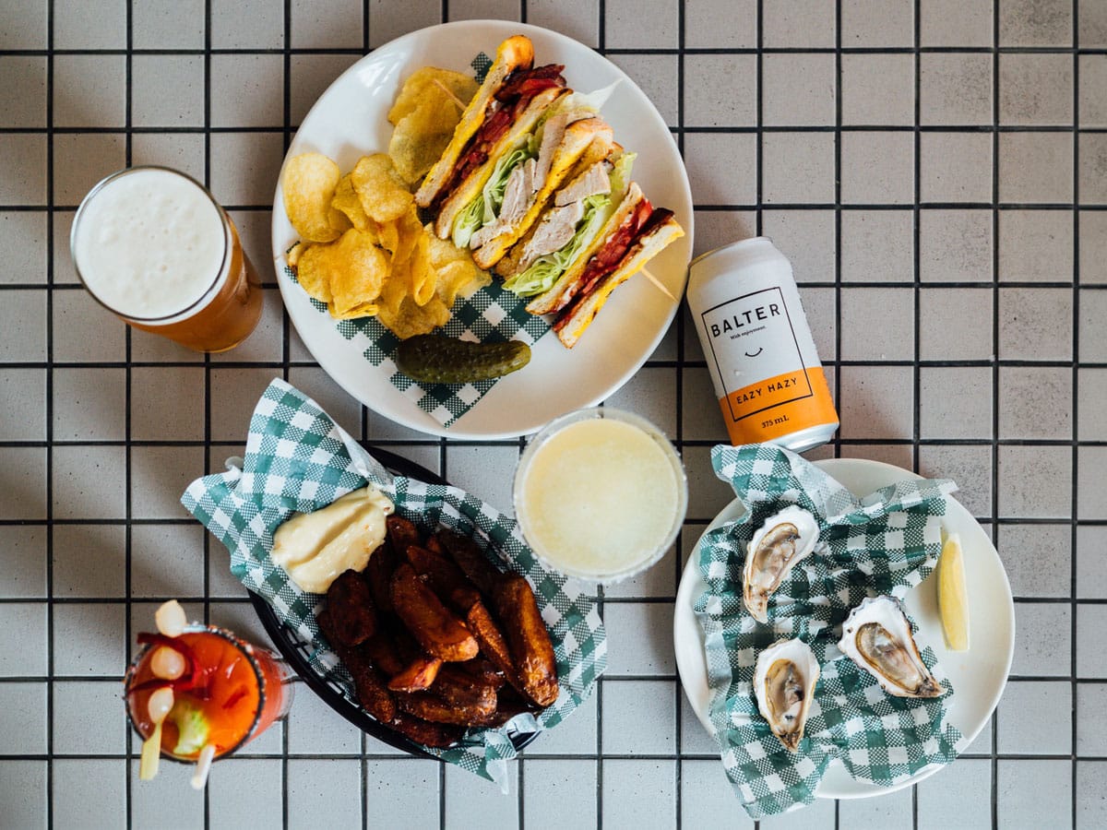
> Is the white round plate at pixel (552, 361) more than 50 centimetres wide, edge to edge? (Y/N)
N
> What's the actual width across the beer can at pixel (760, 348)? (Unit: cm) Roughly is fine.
6 centimetres
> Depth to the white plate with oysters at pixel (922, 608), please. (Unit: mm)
760 millimetres
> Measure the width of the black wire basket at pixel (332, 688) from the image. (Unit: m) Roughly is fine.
0.16 metres
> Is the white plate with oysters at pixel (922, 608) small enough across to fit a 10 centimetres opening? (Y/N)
N
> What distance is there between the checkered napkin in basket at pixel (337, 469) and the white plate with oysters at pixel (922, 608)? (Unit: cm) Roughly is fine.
37 centimetres
